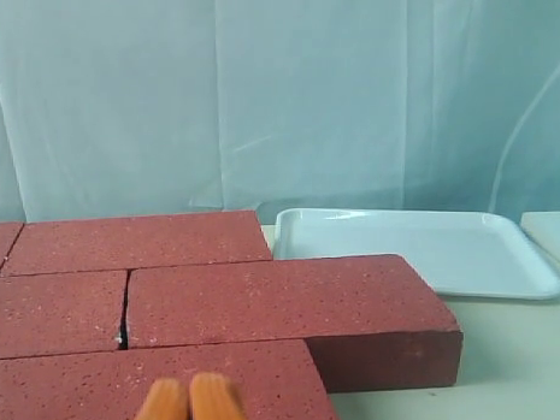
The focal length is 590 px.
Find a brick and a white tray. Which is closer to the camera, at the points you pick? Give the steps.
Brick: at (377, 330), depth ~ 41.5 cm
White tray: at (465, 253), depth ~ 62.3 cm
Depths: 41.5 < 62.3
Closer to the camera: brick
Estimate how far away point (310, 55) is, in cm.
65.0
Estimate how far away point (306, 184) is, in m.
0.718
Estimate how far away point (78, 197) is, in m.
0.719
